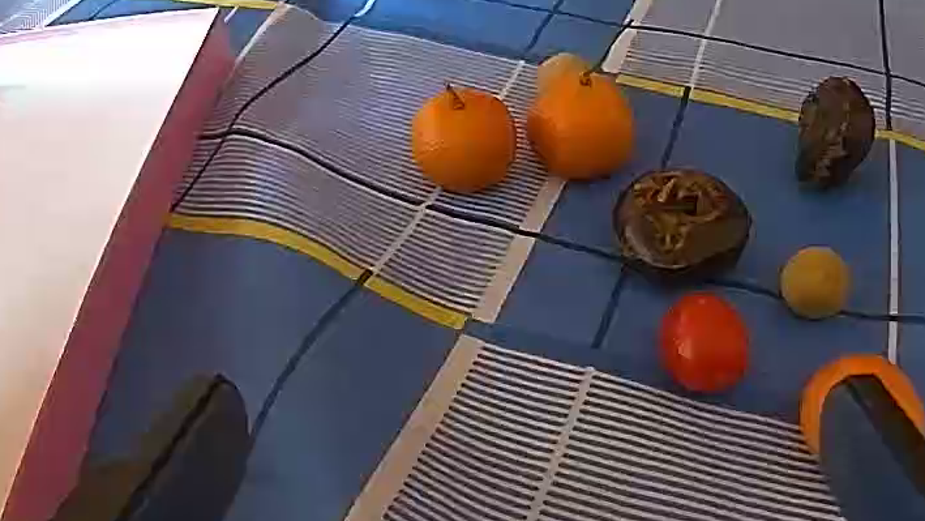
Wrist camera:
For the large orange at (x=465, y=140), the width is 4 cm.
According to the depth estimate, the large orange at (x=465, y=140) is 28 cm from the camera.
